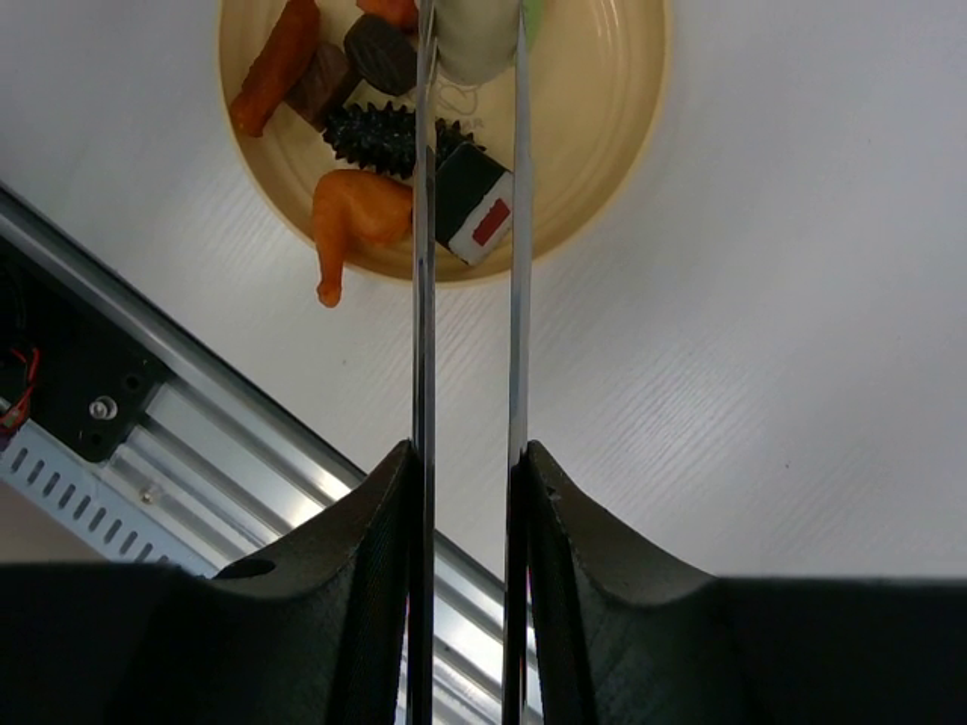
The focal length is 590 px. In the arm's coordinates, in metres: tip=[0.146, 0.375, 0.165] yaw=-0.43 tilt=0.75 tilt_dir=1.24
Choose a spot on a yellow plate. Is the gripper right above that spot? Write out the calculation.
Yellow plate: pixel (599, 56)
Where the gripper would land: (501, 368)
Gap right in the picture: about 0.044 m
Gap up in the picture: about 0.144 m
Picture right, in the arm's axes = (cos(yaw), sin(yaw)) = (cos(-0.43), sin(-0.43)) = (0.909, -0.417)
Picture up, in the arm's axes = (-sin(yaw), cos(yaw)) = (0.417, 0.909)
Move = gap right * picture right + gap up * picture up = 0.044 * (0.909, -0.417) + 0.144 * (0.417, 0.909) = (0.100, 0.113) m
Target = tip + move = (0.146, 0.375) + (0.100, 0.113) = (0.246, 0.488) m
Length of the move = sqrt(0.100^2 + 0.113^2) = 0.151 m
Lined up (within 0.02 m)? 0.151 >= 0.02, so no
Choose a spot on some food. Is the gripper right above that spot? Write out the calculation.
Food: pixel (283, 59)
Where the gripper would land: (501, 368)
Gap right in the picture: about -0.094 m
Gap up in the picture: about 0.138 m
Picture right, in the arm's axes = (cos(yaw), sin(yaw)) = (cos(-0.43), sin(-0.43)) = (0.909, -0.417)
Picture up, in the arm's axes = (-sin(yaw), cos(yaw)) = (0.417, 0.909)
Move = gap right * picture right + gap up * picture up = -0.094 * (0.909, -0.417) + 0.138 * (0.417, 0.909) = (-0.028, 0.165) m
Target = tip + move = (0.146, 0.375) + (-0.028, 0.165) = (0.118, 0.540) m
Length of the move = sqrt((-0.028)^2 + 0.165^2) = 0.167 m
Lined up (within 0.02 m)? 0.167 >= 0.02, so no
